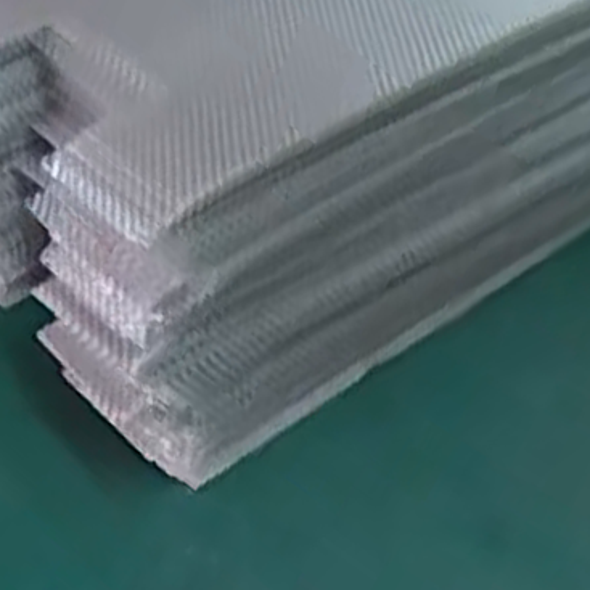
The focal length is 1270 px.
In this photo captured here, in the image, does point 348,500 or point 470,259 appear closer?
point 348,500

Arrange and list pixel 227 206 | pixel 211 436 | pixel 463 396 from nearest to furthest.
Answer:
pixel 227 206
pixel 211 436
pixel 463 396

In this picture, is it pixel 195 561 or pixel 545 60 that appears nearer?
pixel 195 561

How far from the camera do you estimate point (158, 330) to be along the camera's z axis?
1.475ft

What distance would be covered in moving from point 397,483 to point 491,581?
0.057 m

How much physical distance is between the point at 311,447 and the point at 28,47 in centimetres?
20.5

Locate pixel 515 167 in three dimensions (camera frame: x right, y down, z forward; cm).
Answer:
(9.4, -5.5, 55.6)

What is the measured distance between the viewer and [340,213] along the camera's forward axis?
19.32 inches

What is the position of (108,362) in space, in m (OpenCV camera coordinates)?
(-0.070, 0.025, 0.472)

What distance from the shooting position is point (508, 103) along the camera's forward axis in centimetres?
53.4

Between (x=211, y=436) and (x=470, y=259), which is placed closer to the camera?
(x=211, y=436)

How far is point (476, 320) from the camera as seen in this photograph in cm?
59.0

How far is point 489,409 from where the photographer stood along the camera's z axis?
21.88 inches

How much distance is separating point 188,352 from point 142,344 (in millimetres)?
21

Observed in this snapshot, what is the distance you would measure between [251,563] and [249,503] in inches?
1.13

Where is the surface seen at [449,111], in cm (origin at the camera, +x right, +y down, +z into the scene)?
(6.1, -7.3, 51.3)

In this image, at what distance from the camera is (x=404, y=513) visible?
1.651 ft

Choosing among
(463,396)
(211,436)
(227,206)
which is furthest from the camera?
(463,396)

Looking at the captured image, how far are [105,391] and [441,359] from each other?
163 millimetres

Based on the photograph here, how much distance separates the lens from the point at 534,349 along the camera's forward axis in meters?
0.584

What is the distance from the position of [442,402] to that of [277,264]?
0.395ft

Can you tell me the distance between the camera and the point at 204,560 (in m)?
0.483

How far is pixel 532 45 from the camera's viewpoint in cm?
52.8
